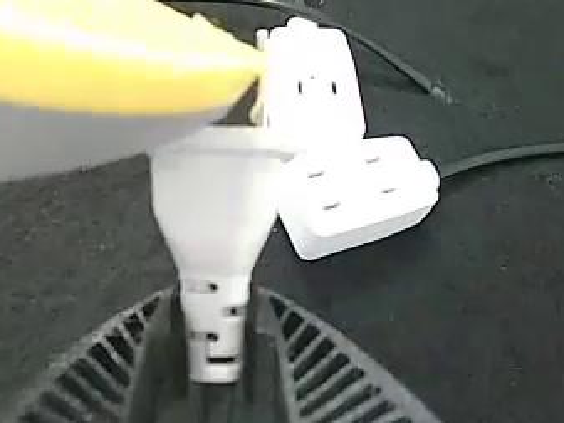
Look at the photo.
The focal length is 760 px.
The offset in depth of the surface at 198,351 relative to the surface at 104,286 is -115 millimeters.
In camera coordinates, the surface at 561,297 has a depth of 260 millimeters.
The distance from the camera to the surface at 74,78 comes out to 76 millimeters.
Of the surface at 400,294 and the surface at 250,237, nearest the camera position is the surface at 250,237.
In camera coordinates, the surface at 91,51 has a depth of 77 millimeters.
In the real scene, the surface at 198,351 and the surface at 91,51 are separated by 60 millimeters, point to point.
